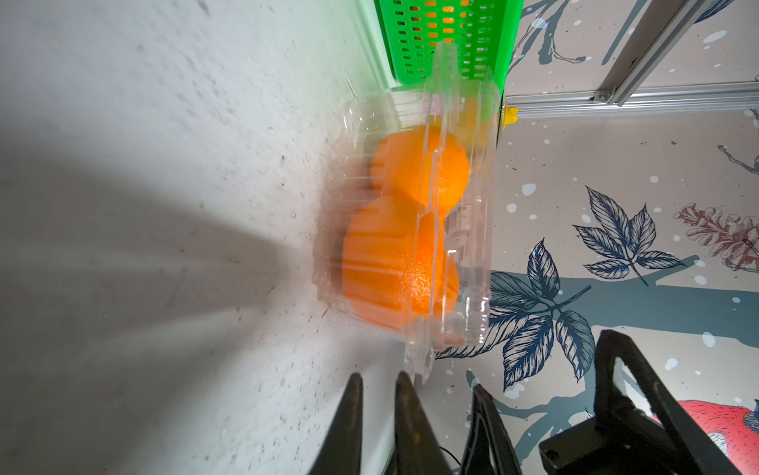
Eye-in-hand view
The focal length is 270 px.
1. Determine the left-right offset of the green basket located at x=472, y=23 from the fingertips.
right by 62 mm
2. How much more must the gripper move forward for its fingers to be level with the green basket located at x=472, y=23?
approx. 151 mm
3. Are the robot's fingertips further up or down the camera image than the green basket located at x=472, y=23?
down
